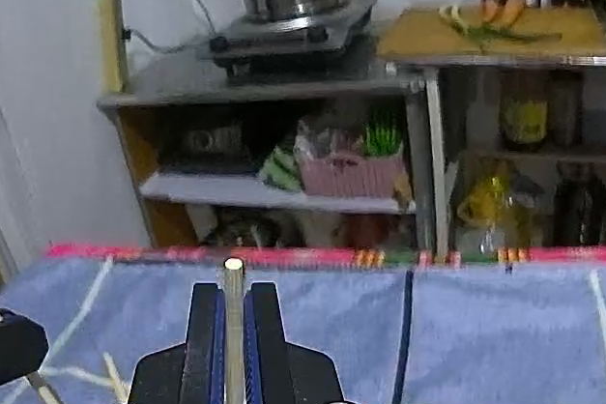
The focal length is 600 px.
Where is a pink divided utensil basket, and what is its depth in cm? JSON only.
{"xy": [340, 173], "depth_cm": 120.6}
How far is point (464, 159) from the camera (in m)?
1.356
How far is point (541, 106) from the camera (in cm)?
124.8
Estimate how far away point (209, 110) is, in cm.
145.6
